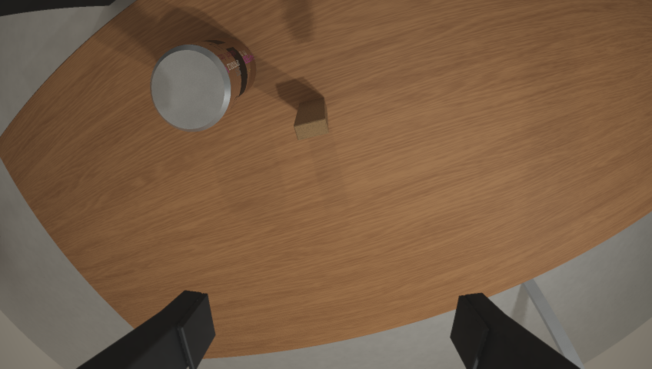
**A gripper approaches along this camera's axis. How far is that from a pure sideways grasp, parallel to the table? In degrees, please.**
60°.

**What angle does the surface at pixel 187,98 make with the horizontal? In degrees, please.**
0°.

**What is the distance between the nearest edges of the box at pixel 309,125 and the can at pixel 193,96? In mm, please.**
57 mm.

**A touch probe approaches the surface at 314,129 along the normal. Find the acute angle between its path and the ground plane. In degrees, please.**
90°.

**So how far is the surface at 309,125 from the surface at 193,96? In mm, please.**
102 mm.

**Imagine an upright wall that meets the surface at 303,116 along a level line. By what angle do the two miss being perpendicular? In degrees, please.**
90°.

